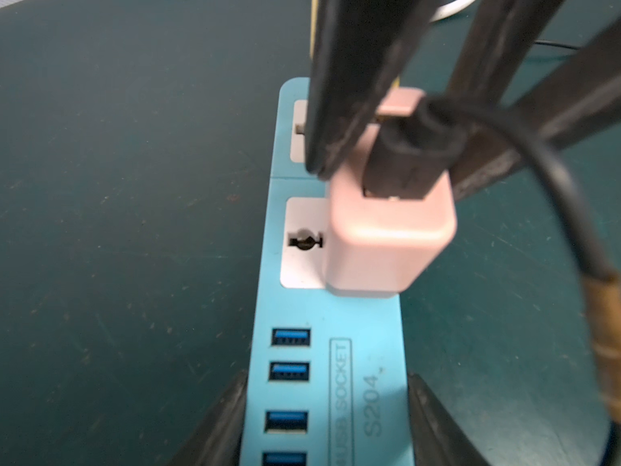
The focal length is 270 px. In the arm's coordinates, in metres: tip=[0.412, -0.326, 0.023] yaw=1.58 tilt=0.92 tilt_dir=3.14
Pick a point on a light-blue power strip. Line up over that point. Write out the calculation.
Light-blue power strip: pixel (322, 378)
Going straight down, the gripper lands at: (328, 390)
Offset right in the picture ≈ -0.003 m
Offset up in the picture ≈ 0.003 m
Picture right, in the arm's axes = (cos(yaw), sin(yaw)) = (cos(1.58), sin(1.58)) = (-0.009, 1.000)
Picture up, in the arm's axes = (-sin(yaw), cos(yaw)) = (-1.000, -0.009)
Move = offset right * picture right + offset up * picture up = -0.003 * (-0.009, 1.000) + 0.003 * (-1.000, -0.009) = (-0.003, -0.003) m
Target = tip + move = (0.412, -0.326) + (-0.003, -0.003) = (0.409, -0.329) m
Distance to move = sqrt((-0.003)^2 + (-0.003)^2) = 0.004 m
Lined up before moving (within 0.02 m)? 0.004 < 0.02, so yes
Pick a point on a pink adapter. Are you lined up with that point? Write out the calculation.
Pink adapter: pixel (389, 235)
Going straight down, the gripper lands at: (328, 390)
Offset right in the picture ≈ 0.012 m
Offset up in the picture ≈ 0.031 m
Picture right, in the arm's axes = (cos(yaw), sin(yaw)) = (cos(1.58), sin(1.58)) = (-0.009, 1.000)
Picture up, in the arm's axes = (-sin(yaw), cos(yaw)) = (-1.000, -0.009)
Move = offset right * picture right + offset up * picture up = 0.012 * (-0.009, 1.000) + 0.031 * (-1.000, -0.009) = (-0.031, 0.012) m
Target = tip + move = (0.412, -0.326) + (-0.031, 0.012) = (0.381, -0.314) m
Distance to move = sqrt((-0.031)^2 + 0.012^2) = 0.033 m
Lined up (within 0.02 m)? 0.033 >= 0.02, so no
